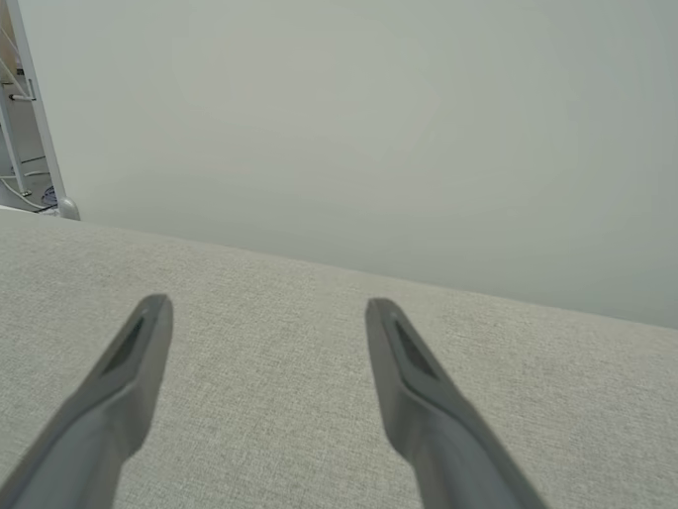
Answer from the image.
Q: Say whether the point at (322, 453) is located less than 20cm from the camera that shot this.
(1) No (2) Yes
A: 1
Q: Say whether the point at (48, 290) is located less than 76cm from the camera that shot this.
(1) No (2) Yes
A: 2
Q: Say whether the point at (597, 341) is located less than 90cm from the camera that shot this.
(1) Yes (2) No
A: 1
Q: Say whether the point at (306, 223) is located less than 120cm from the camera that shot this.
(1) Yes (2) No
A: 1
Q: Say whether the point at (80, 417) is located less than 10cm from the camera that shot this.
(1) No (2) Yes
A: 2
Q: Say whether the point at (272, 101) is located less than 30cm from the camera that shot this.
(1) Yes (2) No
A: 2
